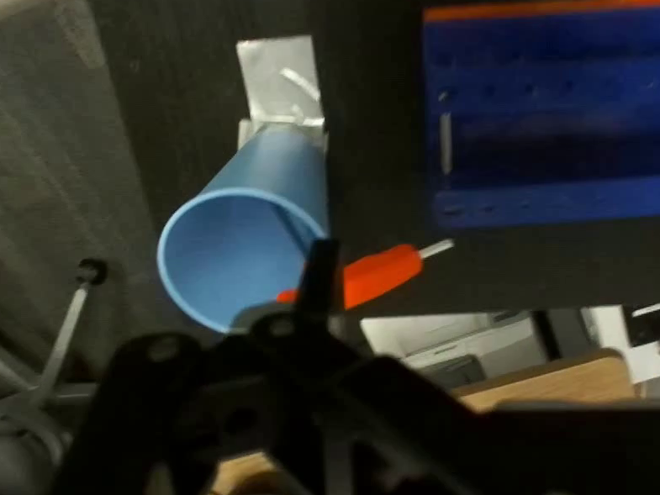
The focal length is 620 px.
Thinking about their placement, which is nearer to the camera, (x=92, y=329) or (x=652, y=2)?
(x=652, y=2)

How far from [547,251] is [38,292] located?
1.696 m

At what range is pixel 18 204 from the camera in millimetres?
1698

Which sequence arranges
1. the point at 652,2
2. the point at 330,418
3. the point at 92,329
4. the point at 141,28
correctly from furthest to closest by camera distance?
the point at 92,329, the point at 141,28, the point at 652,2, the point at 330,418

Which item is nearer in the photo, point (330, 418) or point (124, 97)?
point (330, 418)

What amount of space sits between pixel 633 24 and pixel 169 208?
0.339m

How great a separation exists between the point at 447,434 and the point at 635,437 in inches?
1.13

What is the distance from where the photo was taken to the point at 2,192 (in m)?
1.682

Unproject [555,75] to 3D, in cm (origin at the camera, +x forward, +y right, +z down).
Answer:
(33.1, 12.6, -9.7)

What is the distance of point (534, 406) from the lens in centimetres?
8.9

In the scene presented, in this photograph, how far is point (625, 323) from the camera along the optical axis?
3.894ft

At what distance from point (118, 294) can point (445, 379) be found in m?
0.959

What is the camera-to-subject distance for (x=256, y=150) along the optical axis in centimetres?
38.0

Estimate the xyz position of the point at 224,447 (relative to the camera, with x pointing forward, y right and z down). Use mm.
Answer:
(118, -19, 37)

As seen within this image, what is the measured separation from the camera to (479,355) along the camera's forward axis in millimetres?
1470

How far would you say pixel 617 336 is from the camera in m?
1.208

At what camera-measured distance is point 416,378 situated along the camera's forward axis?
0.297 feet

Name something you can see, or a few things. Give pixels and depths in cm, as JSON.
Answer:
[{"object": "rack", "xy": [587, 201], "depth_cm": 35.4}]
